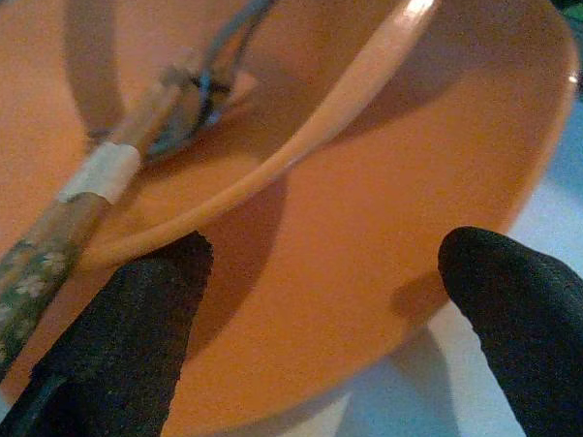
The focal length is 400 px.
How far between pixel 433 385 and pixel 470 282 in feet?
0.106

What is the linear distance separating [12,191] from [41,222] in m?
0.079

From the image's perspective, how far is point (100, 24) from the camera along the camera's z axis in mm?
179

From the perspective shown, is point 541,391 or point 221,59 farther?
point 221,59

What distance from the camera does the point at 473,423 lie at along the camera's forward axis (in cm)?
9.6

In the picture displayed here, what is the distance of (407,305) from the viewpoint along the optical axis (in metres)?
0.101

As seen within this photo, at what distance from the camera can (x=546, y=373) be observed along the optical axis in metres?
0.064

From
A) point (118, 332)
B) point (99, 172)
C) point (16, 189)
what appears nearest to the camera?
point (118, 332)

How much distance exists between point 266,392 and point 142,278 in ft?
0.150

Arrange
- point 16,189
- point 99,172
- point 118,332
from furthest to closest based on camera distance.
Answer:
point 16,189 > point 99,172 > point 118,332

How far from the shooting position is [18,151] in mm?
155

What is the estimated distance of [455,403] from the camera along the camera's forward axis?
99 millimetres

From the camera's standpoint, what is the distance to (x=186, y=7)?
0.572 ft

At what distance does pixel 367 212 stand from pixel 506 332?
55 mm

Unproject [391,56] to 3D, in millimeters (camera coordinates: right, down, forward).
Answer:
(18, -28, 68)

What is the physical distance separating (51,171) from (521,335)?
0.168m

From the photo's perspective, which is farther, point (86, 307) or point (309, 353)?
point (309, 353)

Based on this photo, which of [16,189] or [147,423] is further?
[16,189]

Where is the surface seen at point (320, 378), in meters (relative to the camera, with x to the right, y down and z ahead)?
(0.007, 0.039, 0.096)

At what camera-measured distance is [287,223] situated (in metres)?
0.130

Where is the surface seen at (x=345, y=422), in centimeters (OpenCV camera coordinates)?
(1.4, 5.4, 10.4)

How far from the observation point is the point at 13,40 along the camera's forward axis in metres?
0.171

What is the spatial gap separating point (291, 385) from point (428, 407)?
1.42 inches
